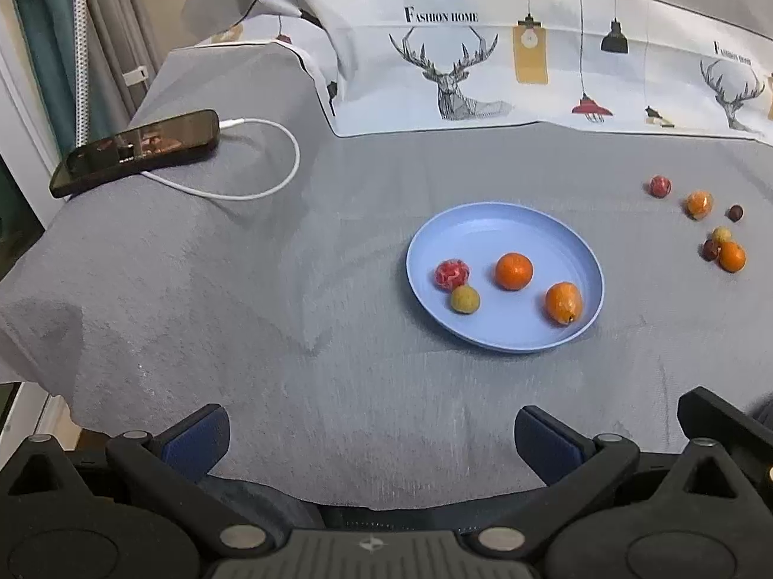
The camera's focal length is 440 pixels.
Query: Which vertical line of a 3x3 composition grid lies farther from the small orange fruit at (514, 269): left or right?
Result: Left
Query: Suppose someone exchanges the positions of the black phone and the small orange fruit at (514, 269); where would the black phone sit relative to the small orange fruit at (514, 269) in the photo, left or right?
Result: Right
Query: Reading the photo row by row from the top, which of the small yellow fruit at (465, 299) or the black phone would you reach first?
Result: The black phone
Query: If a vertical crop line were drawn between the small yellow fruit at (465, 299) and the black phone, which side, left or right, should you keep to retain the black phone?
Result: Left
